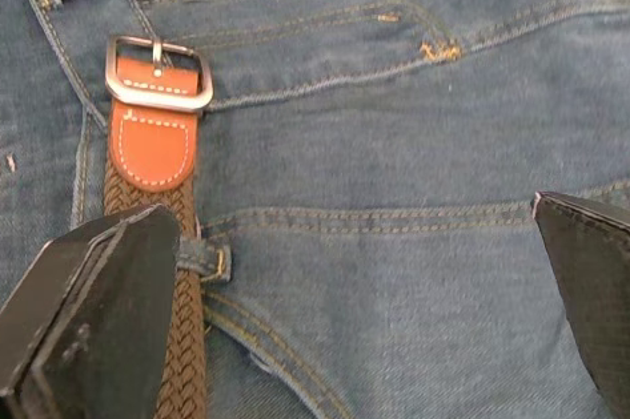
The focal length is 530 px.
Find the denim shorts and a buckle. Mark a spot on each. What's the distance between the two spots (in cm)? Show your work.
Denim shorts: at (437, 43), depth ≈ 24.8 cm
Buckle: at (136, 96), depth ≈ 19.2 cm
Difference across the image ≈ 12.7 cm
Depth difference = 24.8 - 19.2 = 5.6 cm
Straight-line distance = √(difference across the image² + depth difference²) = √(12.7² + 5.6²) = 13.9 cm
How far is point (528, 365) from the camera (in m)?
0.186
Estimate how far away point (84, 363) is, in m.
0.062
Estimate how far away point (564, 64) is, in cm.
24.9
